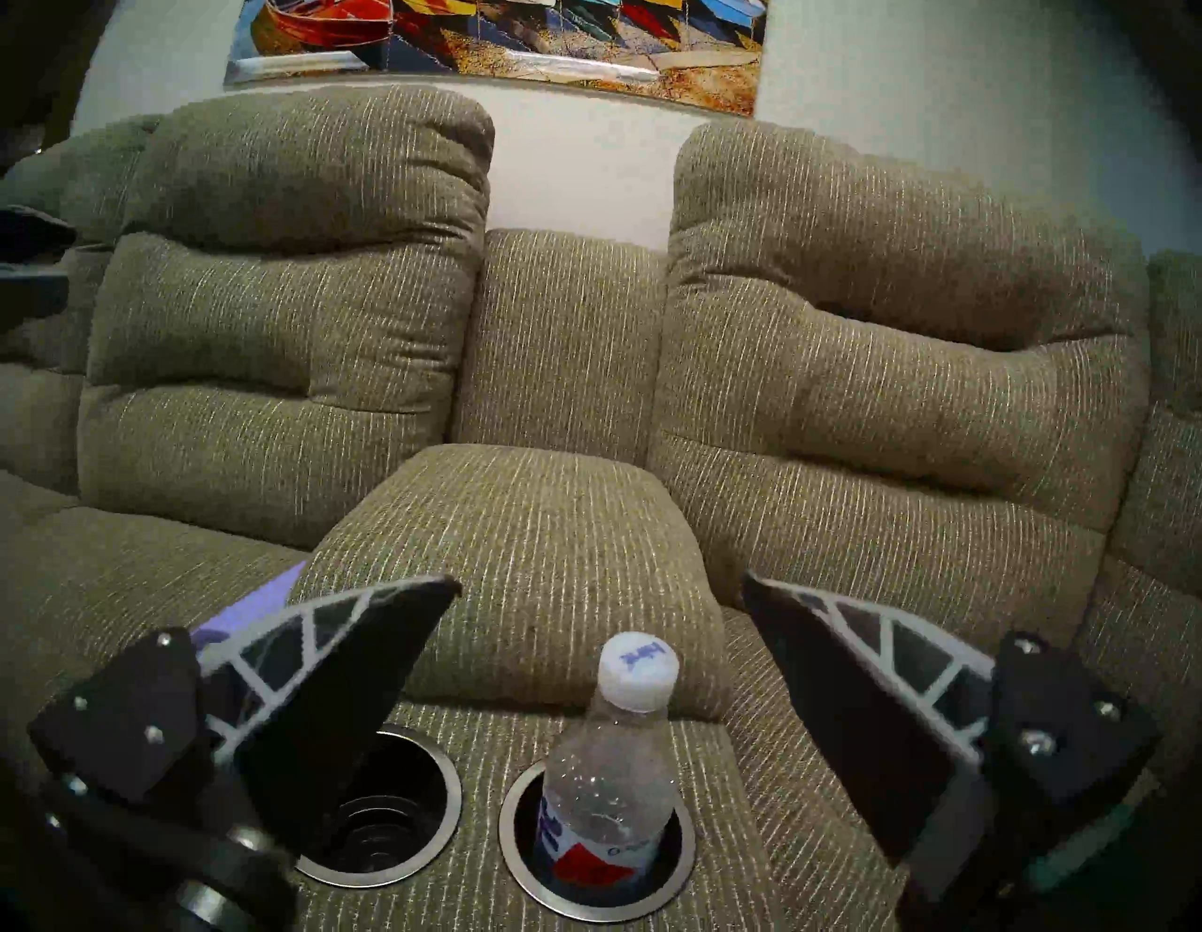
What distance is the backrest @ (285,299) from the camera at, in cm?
53.9
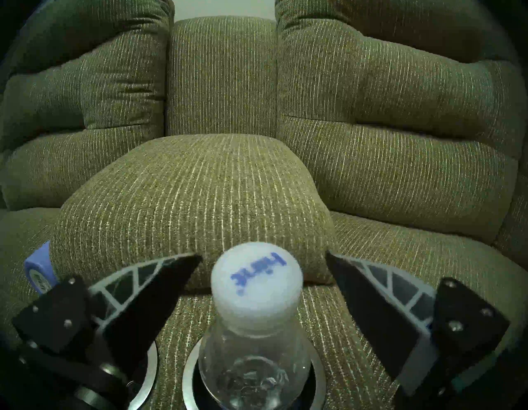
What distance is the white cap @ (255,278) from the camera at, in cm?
6.9
